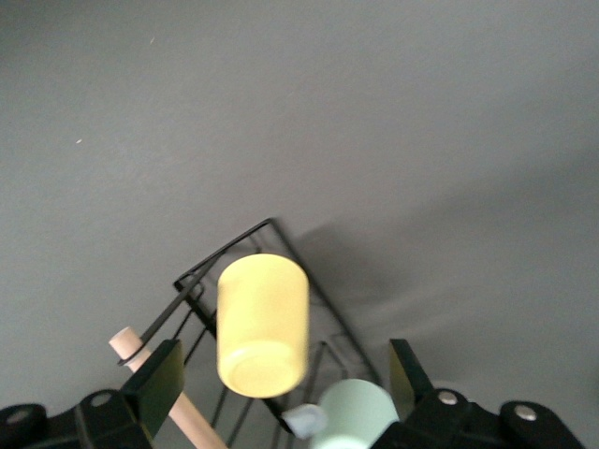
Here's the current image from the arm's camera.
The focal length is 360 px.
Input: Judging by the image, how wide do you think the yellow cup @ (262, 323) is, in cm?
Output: 6.6cm
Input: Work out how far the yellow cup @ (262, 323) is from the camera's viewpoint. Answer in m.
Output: About 0.238m.
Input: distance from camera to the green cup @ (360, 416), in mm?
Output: Approximately 280mm.
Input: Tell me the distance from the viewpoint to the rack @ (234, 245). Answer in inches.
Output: That's 14.9in.
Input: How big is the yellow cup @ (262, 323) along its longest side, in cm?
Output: About 10.1cm, I think.
